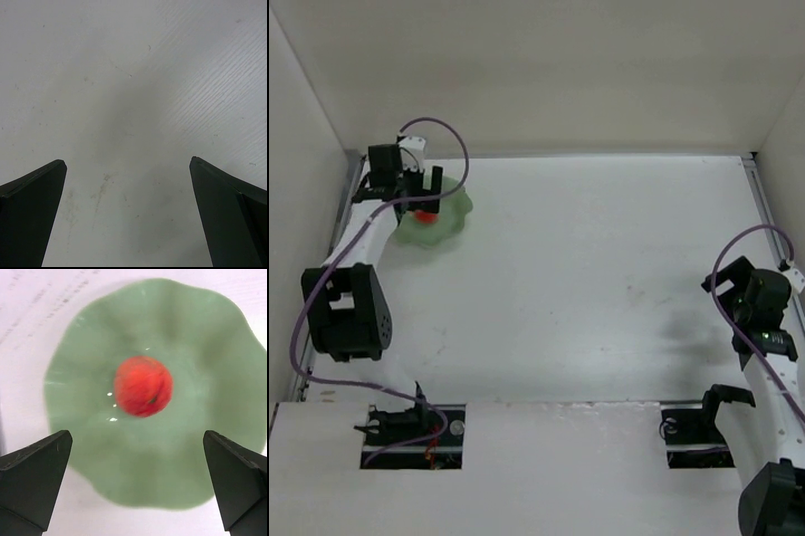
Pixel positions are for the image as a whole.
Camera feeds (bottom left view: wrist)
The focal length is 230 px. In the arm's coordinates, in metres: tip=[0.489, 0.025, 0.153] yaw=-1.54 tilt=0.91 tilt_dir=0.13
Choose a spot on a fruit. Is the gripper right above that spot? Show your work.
Fruit: at (143, 385)
Going straight down, the gripper lands at: (154, 426)
Gap right in the image: about -0.006 m
Gap up in the image: about 0.043 m
Image right, in the arm's axes = (cos(yaw), sin(yaw)) = (cos(-1.54), sin(-1.54)) = (0.031, -1.000)
Image up, in the arm's axes = (-sin(yaw), cos(yaw)) = (1.000, 0.031)
Move = gap right * image right + gap up * image up = -0.006 * (0.031, -1.000) + 0.043 * (1.000, 0.031) = (0.043, 0.007) m
New position = tip + move = (0.489, 0.025) + (0.043, 0.007) = (0.532, 0.032) m
Length of the move = sqrt(0.043^2 + 0.007^2) = 0.044 m
Lined up (within 0.02 m)? 0.044 >= 0.02, so no
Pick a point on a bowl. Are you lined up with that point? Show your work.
Bowl: at (227, 384)
Going straight down, the gripper lands at: (154, 426)
Gap right in the image: about 0.085 m
Gap up in the image: about 0.047 m
Image right, in the arm's axes = (cos(yaw), sin(yaw)) = (cos(-1.54), sin(-1.54)) = (0.031, -1.000)
Image up, in the arm's axes = (-sin(yaw), cos(yaw)) = (1.000, 0.031)
Move = gap right * image right + gap up * image up = 0.085 * (0.031, -1.000) + 0.047 * (1.000, 0.031) = (0.050, -0.084) m
New position = tip + move = (0.489, 0.025) + (0.050, -0.084) = (0.539, -0.059) m
Length of the move = sqrt(0.050^2 + (-0.084)^2) = 0.098 m
Lined up (within 0.02 m)? 0.098 >= 0.02, so no
